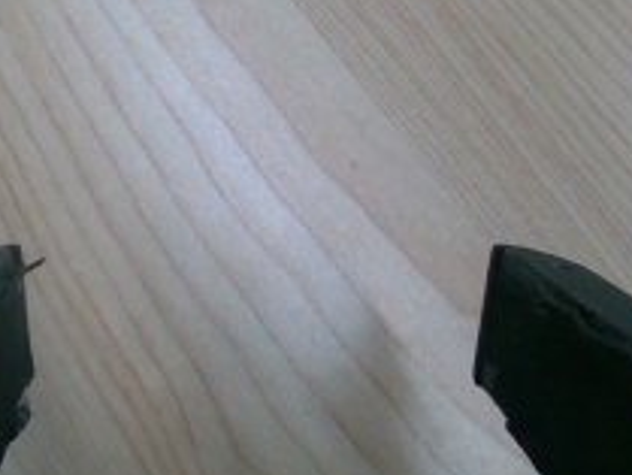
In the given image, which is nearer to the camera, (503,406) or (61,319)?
(503,406)

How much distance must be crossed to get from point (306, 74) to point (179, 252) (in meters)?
0.050

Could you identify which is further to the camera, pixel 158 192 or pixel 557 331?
pixel 158 192

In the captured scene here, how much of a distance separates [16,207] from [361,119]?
78 mm

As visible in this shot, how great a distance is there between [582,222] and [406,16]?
60 mm

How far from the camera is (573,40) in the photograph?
16.3 cm

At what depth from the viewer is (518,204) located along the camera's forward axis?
0.496ft

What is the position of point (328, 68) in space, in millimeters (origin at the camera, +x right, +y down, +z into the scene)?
(2, -38, 152)

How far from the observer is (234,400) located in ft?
0.429

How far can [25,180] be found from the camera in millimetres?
135

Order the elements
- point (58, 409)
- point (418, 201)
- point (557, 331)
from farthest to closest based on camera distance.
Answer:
point (418, 201)
point (58, 409)
point (557, 331)

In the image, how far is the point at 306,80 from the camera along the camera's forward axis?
0.151m

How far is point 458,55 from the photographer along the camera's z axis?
0.158 meters

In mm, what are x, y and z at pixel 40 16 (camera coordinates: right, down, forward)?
(-64, -52, 145)

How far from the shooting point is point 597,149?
15.7 cm

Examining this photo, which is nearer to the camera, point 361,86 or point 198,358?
point 198,358

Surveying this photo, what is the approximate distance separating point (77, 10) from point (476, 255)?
0.105 m

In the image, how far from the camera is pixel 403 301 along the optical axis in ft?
0.464

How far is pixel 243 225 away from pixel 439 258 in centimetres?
4.2

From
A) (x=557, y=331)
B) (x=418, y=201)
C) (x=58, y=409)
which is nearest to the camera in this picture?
(x=557, y=331)

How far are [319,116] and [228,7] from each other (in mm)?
34

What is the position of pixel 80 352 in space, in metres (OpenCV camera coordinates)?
(-0.048, 0.023, 0.128)

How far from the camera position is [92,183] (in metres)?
0.137
